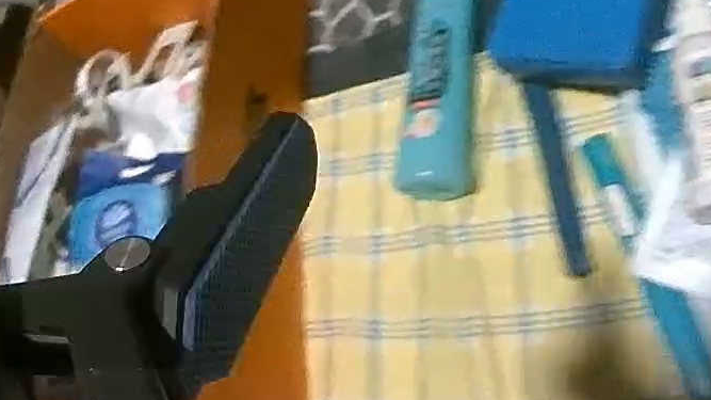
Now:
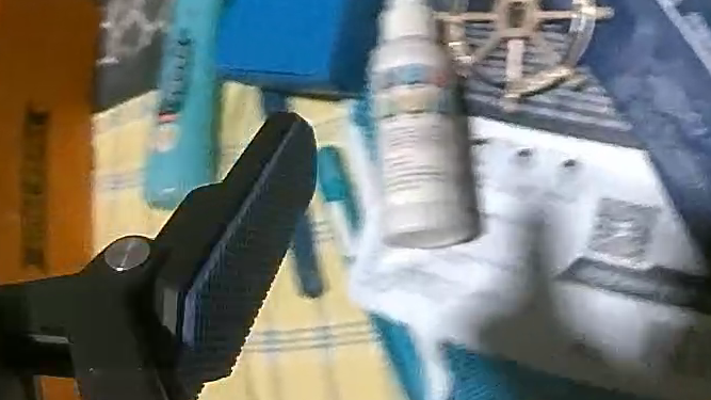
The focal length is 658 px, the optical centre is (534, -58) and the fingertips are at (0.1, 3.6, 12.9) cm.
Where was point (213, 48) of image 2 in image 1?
[469, 39]
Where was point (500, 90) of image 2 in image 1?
out of view
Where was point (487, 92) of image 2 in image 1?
out of view
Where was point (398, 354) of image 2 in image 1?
[671, 327]
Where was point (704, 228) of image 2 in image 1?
out of view
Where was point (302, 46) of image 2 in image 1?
[594, 39]
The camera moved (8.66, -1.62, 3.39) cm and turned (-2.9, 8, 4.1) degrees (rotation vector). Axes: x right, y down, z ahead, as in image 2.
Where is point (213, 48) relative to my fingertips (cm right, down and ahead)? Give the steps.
Same point in image 1: (469, 39)
Lens distortion: too large to triangulate
Depth by eye ~ 31.1 cm
Right of the camera ~ -16.8 cm
Down from the camera ~ 5.5 cm
From the fingertips = (right, down, depth) - fingertips = (-16.8, 5.5, 31.1) - (0.1, 3.6, 12.9) = (-16.9, 1.9, 18.2) cm
Would closing now pinch that exact spot? no
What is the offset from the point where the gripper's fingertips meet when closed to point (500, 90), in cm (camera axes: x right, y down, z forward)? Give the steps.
Same point in image 1: out of view, so can't triangulate
Depth by eye ~ 25.1 cm
Right of the camera = (x - centre x) * depth / focal length = (500 - 534) * 25.1 / 658 = -1.3 cm
Down from the camera = (y - centre y) * depth / focal length = (90 - (-58)) * 25.1 / 658 = 5.6 cm
From the fingertips = (right, down, depth) - fingertips = (-1.3, 5.6, 25.1) - (0.1, 3.6, 12.9) = (-1.4, 2.0, 12.2) cm
Would closing now pinch that exact spot? no
